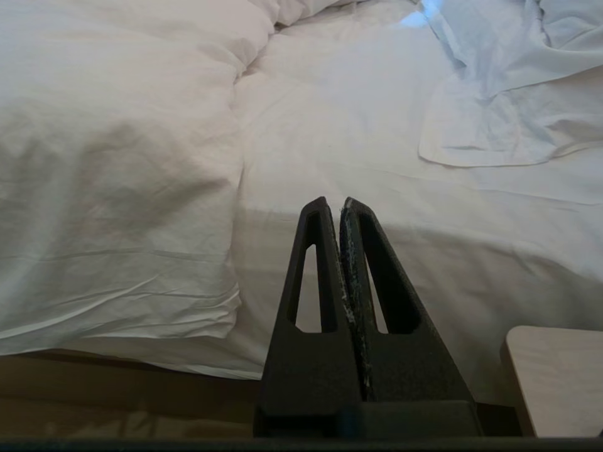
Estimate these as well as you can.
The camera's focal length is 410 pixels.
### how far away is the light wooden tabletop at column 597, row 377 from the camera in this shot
28.2 centimetres

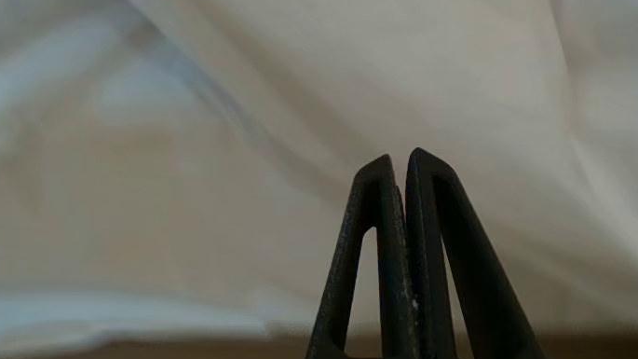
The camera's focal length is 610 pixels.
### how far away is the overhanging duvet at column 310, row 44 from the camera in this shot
30.5 centimetres

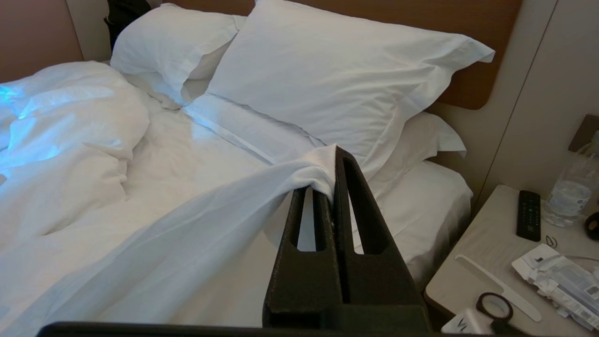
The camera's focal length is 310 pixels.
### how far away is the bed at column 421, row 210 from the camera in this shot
71.1 centimetres

